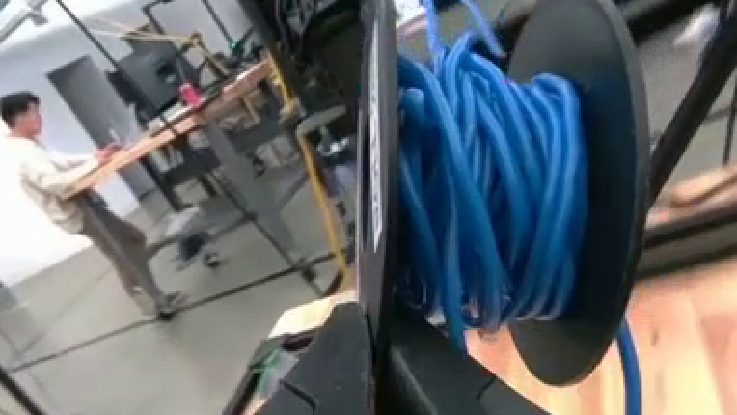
[request] What distance separates the person at (54, 184) from the camera? Reply in plain English.
[reply] It's 3.17 metres away.
[request] From the camera's point of view, which is nearer: the spool at (575, 157) or the spot at pixel (707, 402)? Reply in plain English.
[reply] The spool at (575, 157), by the look of it.
[request] Determine whether the spot at pixel (257, 325) is located at a distance greater than 4.5 metres from the camera.
[reply] No.
[request] The spot at pixel (379, 41) or the spot at pixel (132, 394): which one is nearer the camera? Reply in plain English.
[reply] Pretty sure it's the spot at pixel (379, 41).
[request] the depth at the spot at pixel (62, 170)? Reply in plain English.
[reply] Somewhere near 3.24 metres.
